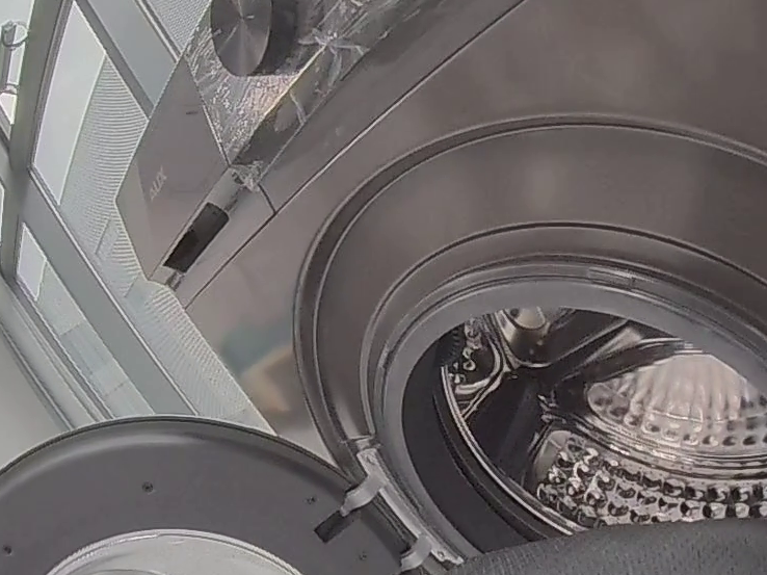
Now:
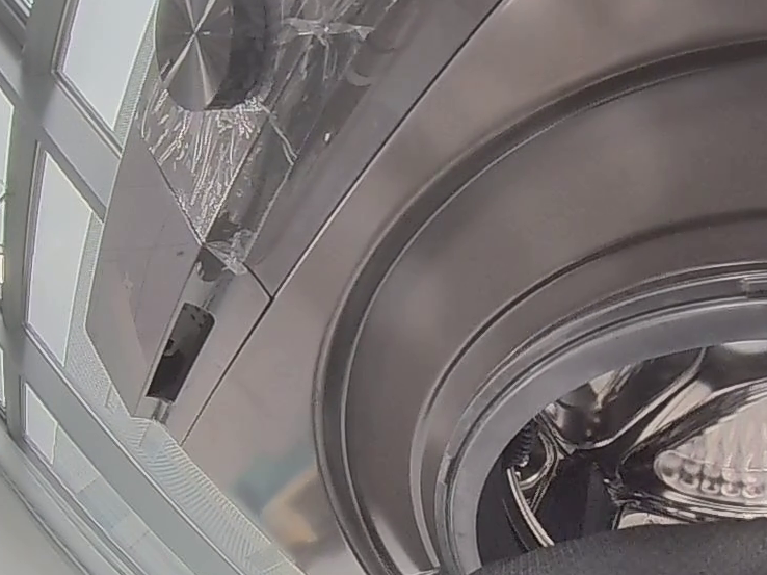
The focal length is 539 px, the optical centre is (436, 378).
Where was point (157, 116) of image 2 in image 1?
[206, 66]
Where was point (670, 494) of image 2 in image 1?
[594, 420]
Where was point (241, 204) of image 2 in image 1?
[261, 142]
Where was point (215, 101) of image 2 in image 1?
[253, 71]
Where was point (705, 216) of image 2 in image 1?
[572, 222]
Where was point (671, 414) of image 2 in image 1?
[604, 351]
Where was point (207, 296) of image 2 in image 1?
[226, 201]
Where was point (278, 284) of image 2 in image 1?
[281, 203]
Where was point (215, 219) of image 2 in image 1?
[240, 149]
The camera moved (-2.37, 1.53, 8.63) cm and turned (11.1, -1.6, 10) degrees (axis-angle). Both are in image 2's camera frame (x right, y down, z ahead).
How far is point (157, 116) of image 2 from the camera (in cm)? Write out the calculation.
Match in image 1: (206, 66)
Lens distortion: too large to triangulate
Estimated depth ≈ 21.5 cm
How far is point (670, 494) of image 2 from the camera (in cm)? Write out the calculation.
Match in image 1: (594, 420)
Lens distortion: too large to triangulate
Estimated depth ≈ 55.9 cm
